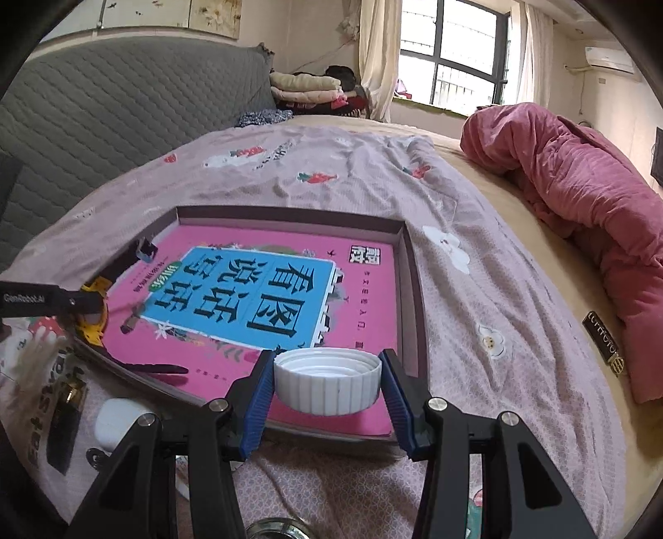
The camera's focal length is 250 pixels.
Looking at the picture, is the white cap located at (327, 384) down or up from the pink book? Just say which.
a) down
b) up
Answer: a
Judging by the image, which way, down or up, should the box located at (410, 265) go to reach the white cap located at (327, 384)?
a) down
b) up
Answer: a
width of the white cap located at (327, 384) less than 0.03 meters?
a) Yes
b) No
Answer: b
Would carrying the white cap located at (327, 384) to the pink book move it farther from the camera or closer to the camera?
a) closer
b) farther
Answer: b
